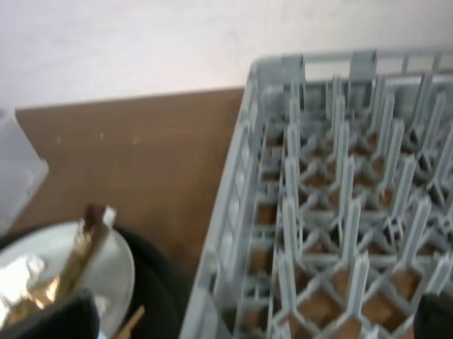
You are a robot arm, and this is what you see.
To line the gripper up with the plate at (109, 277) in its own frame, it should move 15.3 cm left and 16.1 cm down.
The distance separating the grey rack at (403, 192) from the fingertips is 27.9 cm.
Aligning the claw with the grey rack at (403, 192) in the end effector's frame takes 14.6 cm right and 7.3 cm down.
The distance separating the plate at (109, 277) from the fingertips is 30.2 cm.
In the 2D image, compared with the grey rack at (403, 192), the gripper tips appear lower.
